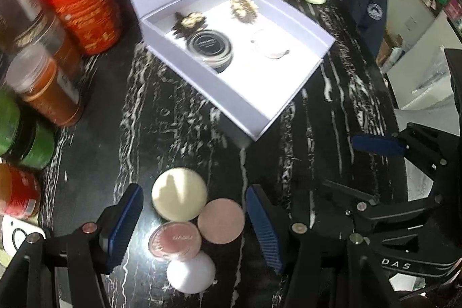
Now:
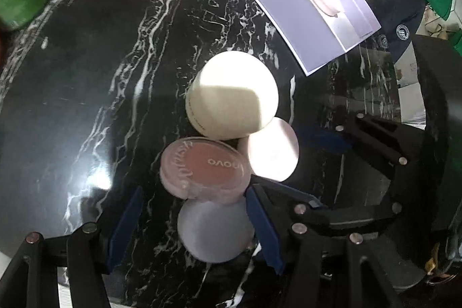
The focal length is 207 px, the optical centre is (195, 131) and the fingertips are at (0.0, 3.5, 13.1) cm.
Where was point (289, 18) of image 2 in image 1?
[224, 101]
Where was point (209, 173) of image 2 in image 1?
[174, 245]
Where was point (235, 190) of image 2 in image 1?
[189, 252]
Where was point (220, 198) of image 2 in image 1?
[184, 257]
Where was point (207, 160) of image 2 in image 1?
[172, 237]
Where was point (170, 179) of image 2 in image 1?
[153, 254]
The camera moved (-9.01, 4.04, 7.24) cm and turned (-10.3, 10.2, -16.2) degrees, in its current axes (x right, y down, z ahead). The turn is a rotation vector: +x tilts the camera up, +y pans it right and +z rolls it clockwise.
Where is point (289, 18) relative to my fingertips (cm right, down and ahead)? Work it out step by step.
Same point in image 1: (224, 101)
Lens distortion: too large to triangulate
Depth by eye ≈ 17.7 cm
Right of the camera ≈ 9.9 cm
Down from the camera ≈ -11.9 cm
From the fingertips = (right, down, depth) − fingertips = (9.9, -11.9, 17.7) − (0.0, 3.5, 13.1) = (9.9, -15.4, 4.6) cm
Between the fingers? no
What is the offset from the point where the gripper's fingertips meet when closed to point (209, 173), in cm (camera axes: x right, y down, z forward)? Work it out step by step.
Same point in image 1: (174, 245)
Lens distortion: too large to triangulate
Depth by eye ≈ 12.0 cm
Right of the camera = (x − centre x) × depth ÷ focal length = (209 − 195) × 12.0 ÷ 207 = 0.8 cm
Down from the camera = (y − centre y) × depth ÷ focal length = (173 − 131) × 12.0 ÷ 207 = 2.4 cm
From the fingertips = (right, down, depth) − fingertips = (0.8, 2.4, 12.0) − (0.0, 3.5, 13.1) = (0.8, -1.1, -1.1) cm
Between the fingers? maybe
